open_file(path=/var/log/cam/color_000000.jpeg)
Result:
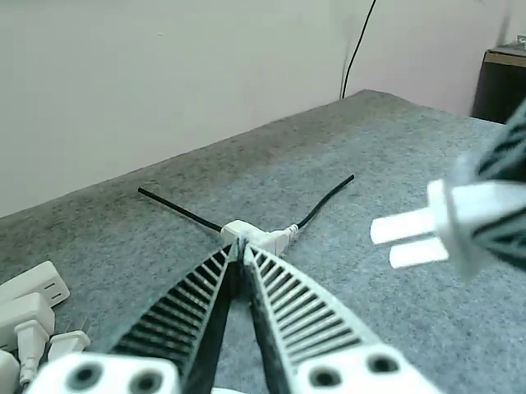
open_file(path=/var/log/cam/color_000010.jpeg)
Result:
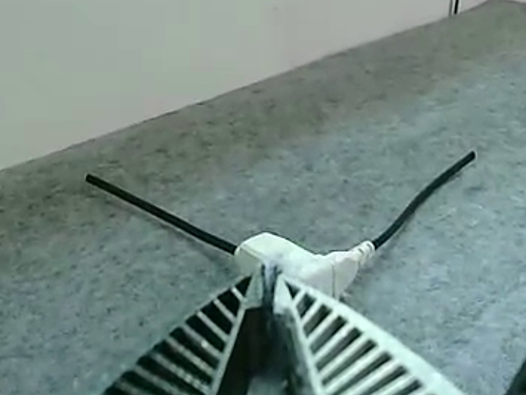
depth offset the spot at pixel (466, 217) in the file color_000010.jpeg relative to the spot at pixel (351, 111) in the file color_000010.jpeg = -13.3 centimetres
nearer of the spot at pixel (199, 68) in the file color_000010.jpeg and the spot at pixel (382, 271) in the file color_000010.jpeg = The spot at pixel (382, 271) in the file color_000010.jpeg
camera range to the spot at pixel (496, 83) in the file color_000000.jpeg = 97.8 centimetres
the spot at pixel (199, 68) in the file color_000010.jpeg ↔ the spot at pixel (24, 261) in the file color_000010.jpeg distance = 21.4 centimetres
